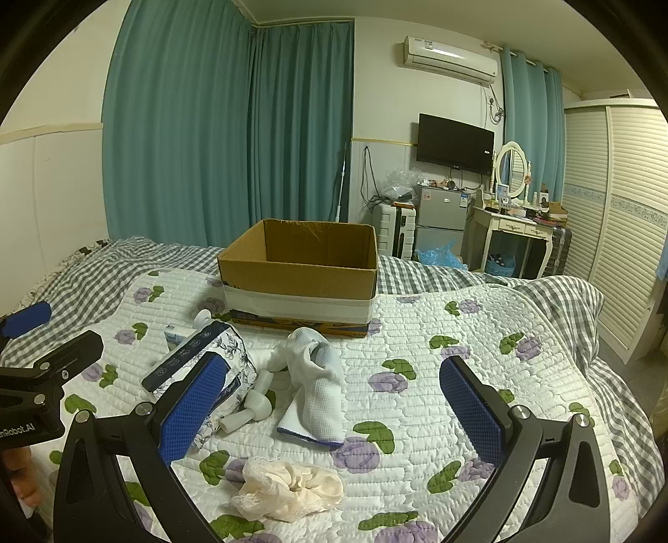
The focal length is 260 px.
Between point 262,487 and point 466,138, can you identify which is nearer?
point 262,487

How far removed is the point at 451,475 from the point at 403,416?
0.089 metres

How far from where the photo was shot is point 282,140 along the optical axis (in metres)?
1.977

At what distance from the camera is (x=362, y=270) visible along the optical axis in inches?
12.27

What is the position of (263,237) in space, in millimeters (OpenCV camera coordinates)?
(-134, -85, 481)

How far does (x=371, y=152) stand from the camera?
193.3 centimetres

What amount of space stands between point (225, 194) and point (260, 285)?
1.693 meters

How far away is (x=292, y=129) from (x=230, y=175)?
0.683 meters

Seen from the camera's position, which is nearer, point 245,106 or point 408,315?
point 408,315

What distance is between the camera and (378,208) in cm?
181.3

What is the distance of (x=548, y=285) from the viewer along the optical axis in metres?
0.326

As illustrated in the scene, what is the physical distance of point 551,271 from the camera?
1717 millimetres

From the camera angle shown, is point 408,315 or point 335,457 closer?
point 335,457

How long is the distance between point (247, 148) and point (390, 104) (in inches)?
49.88

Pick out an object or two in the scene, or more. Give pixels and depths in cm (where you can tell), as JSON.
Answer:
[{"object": "cream lace scrunchie", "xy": [287, 485]}, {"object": "open cardboard box", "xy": [300, 275], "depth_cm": 31.9}, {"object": "white quilt", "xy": [461, 349]}, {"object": "white sock", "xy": [317, 384], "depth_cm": 23.1}]

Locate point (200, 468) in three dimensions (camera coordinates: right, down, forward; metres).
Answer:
(-0.130, 0.183, 0.178)

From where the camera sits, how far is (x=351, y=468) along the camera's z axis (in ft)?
0.631

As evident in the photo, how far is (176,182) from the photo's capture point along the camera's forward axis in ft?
3.791
